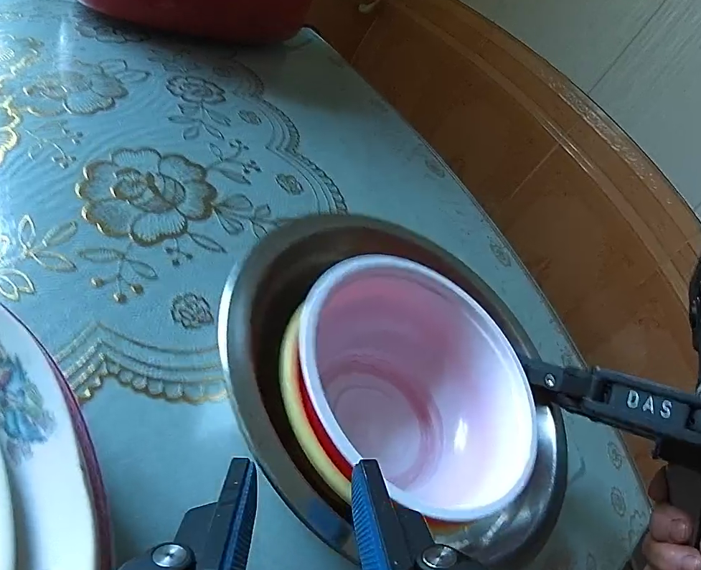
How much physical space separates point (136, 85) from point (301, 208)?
0.620 ft

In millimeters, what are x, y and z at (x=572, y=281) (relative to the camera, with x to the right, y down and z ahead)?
(571, -26, 1033)

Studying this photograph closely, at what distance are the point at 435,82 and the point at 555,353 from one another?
1.181m

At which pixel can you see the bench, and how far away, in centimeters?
(176,92), 33.9 centimeters

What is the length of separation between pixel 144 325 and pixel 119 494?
0.080 m

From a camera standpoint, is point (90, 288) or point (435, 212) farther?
point (435, 212)

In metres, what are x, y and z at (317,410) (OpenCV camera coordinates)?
(-0.010, 0.038, 0.130)

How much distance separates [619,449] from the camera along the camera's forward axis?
1.115ft

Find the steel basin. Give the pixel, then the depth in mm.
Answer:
(247, 371), 135 mm

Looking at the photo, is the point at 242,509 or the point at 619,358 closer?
the point at 242,509

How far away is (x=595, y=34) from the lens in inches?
34.54

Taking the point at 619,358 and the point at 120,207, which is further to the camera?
the point at 619,358

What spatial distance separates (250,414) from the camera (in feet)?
0.411

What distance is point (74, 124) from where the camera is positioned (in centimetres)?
25.3

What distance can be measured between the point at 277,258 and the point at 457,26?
4.502 ft

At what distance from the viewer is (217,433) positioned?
6.80 inches

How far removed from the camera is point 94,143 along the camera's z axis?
0.250 meters

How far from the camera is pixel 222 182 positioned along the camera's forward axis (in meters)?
0.284

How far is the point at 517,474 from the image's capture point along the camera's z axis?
0.160 metres
